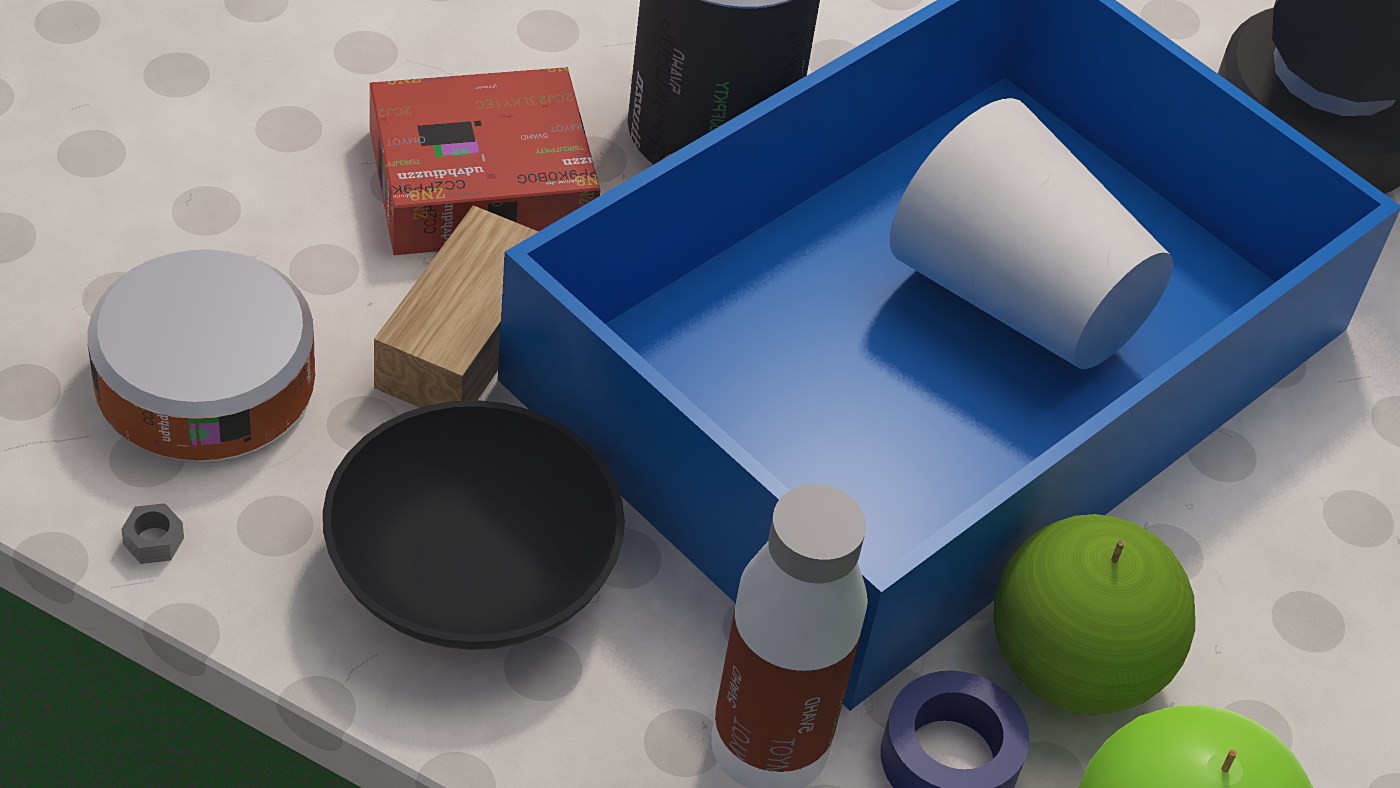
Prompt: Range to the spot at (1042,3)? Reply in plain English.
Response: The picture puts the spot at (1042,3) at a depth of 1088 millimeters.

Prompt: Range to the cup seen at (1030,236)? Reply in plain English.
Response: The picture puts the cup seen at (1030,236) at a depth of 973 millimeters.

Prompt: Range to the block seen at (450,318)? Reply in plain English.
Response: The picture puts the block seen at (450,318) at a depth of 970 millimeters.

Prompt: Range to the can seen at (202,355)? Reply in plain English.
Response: The picture puts the can seen at (202,355) at a depth of 939 millimeters.

